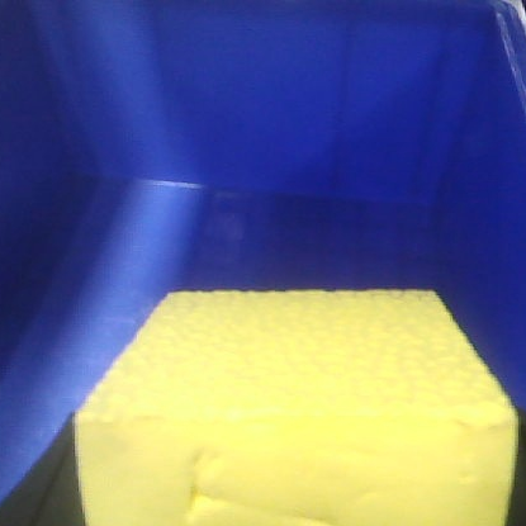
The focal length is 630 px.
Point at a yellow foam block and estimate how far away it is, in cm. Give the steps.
Location: (290, 449)
Edge pixels: (77, 449), (513, 449)
Size in the image = 513 - 77 = 436 px
Physical size ≈ 5.7 cm
Depth = focal length · physical size / size in the image = 630 · 5.7 / 436 = 8.2 cm
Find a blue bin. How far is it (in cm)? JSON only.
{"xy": [99, 155], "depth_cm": 52.7}
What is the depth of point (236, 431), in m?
0.08
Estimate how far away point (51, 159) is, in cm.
48.9
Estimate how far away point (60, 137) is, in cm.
50.3
